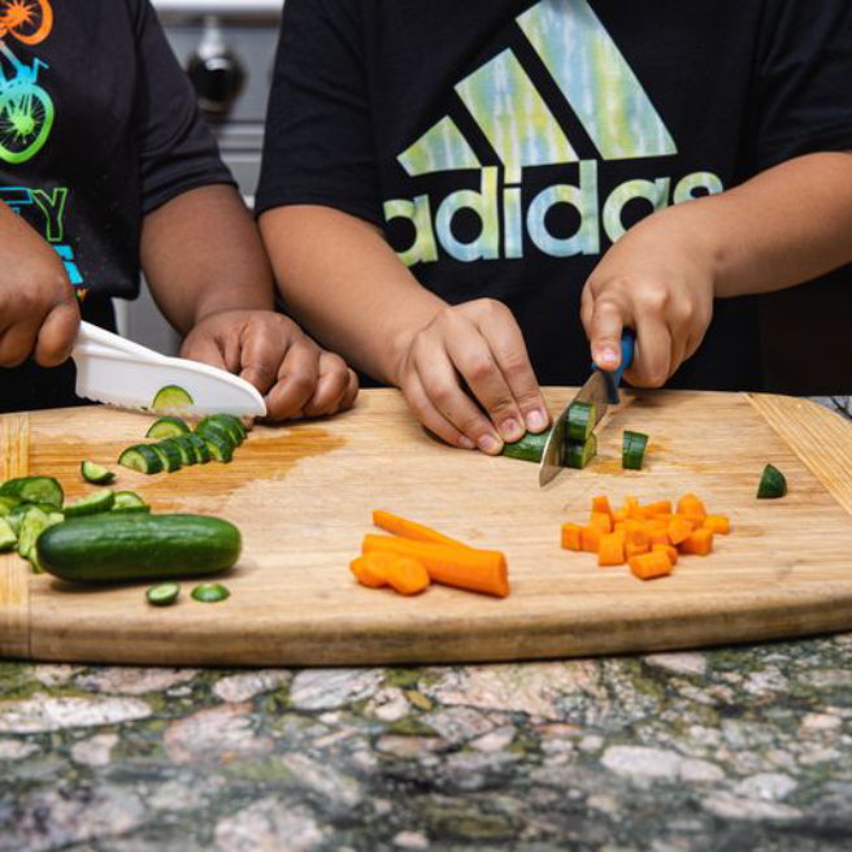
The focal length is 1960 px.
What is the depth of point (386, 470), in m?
1.447
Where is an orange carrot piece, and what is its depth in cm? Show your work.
Position in the image: (450, 563)
Edge pixels: (364, 538), (508, 579)
Span in the image = sqrt((508 - 364)^2 + (579 - 538)^2) = 150 px
Real span ≈ 9.4 cm
Distance = focal length * real span / span in the image = 1960 * 9.4 / 150 = 122.8 cm
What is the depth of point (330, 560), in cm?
127.4
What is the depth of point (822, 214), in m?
1.655
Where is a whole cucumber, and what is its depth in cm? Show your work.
Position in the image: (138, 547)
Edge pixels: (39, 550), (239, 544)
Span in the image = sqrt((239 - 39)^2 + (550 - 544)^2) = 200 px
Real span ≈ 12.4 cm
Distance = focal length * real span / span in the image = 1960 * 12.4 / 200 = 121.5 cm
